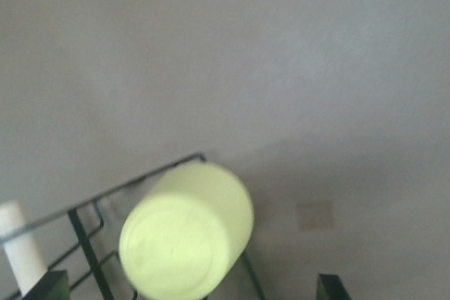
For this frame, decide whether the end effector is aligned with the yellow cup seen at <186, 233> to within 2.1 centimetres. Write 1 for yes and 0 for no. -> 1
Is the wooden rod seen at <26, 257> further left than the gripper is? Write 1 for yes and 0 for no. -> 1
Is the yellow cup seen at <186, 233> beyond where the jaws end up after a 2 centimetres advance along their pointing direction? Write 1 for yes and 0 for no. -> 1
